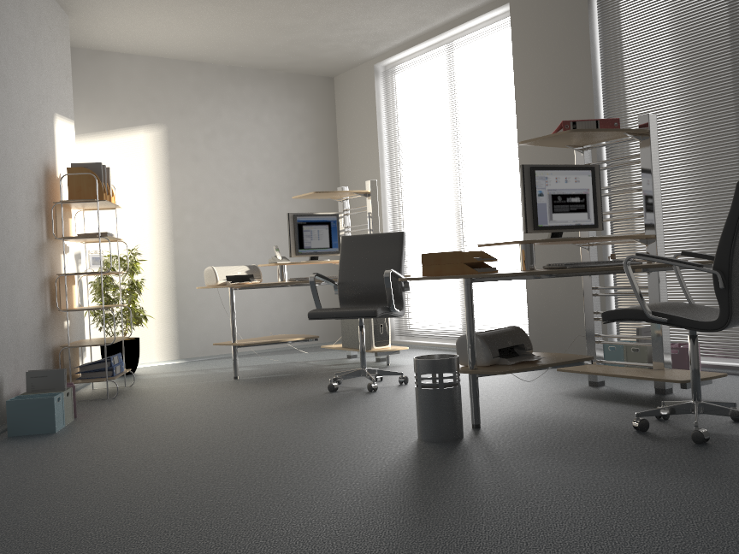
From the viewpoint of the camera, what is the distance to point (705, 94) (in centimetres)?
487

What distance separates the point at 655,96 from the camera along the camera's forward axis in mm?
5174

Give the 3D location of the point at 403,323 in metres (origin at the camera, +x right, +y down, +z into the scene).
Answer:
(0.35, 0.48, 7.78)

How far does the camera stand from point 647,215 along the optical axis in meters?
4.21

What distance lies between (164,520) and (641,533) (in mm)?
1477

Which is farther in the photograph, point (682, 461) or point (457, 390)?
point (457, 390)

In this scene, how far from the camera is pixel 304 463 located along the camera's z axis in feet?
10.3

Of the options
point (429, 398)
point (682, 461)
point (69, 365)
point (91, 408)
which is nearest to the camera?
point (682, 461)

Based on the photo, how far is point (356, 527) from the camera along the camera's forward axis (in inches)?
90.7

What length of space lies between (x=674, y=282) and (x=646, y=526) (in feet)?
10.9

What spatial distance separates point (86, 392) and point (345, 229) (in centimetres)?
258

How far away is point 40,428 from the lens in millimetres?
4130

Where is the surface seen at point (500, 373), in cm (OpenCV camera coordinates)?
(60, 44, 348)

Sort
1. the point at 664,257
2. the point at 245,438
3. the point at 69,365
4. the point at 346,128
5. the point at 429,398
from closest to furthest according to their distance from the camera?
the point at 664,257 → the point at 429,398 → the point at 245,438 → the point at 69,365 → the point at 346,128

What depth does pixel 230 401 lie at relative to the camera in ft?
15.9

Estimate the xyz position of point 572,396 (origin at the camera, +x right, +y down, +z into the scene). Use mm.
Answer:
(1156, 679, 4308)

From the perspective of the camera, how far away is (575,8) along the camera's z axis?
5625mm

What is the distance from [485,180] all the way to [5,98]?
3926 millimetres

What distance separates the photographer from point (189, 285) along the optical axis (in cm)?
753

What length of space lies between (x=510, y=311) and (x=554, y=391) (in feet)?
6.66

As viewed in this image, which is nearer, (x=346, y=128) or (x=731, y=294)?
(x=731, y=294)

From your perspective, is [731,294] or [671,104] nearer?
[731,294]

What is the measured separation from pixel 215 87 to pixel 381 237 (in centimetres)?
331
